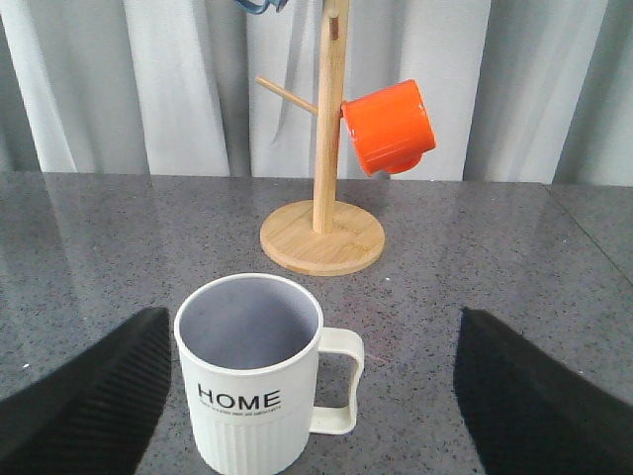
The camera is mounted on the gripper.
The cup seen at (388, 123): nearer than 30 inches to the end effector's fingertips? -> yep
